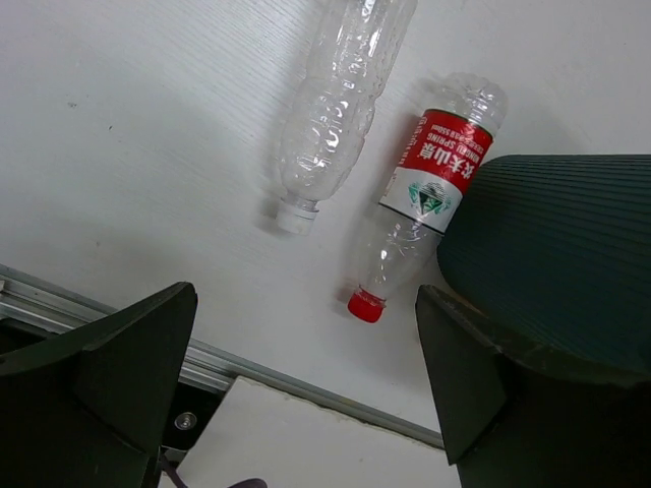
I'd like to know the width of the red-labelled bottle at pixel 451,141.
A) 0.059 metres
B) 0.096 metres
A
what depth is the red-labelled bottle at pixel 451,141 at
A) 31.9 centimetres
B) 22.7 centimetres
A
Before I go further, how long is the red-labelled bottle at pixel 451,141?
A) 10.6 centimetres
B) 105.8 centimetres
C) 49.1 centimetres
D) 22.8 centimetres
D
